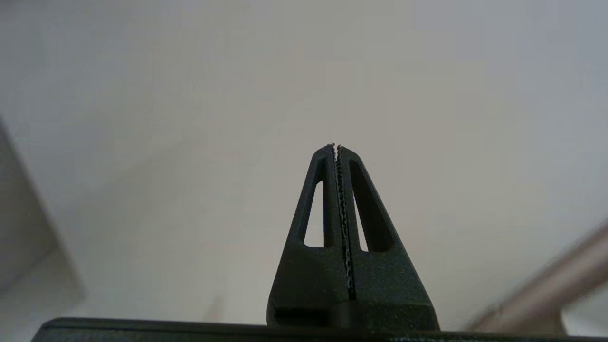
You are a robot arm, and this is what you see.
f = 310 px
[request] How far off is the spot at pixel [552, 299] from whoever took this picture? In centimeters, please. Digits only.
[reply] 59.2
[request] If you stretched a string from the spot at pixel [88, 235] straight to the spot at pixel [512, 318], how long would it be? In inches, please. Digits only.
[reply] 34.3
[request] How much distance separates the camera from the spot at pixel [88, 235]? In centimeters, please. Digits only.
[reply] 50.5
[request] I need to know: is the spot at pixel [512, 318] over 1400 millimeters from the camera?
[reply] no
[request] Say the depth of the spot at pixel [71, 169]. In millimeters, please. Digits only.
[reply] 413
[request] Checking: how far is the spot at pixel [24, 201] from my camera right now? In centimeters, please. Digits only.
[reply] 84.0
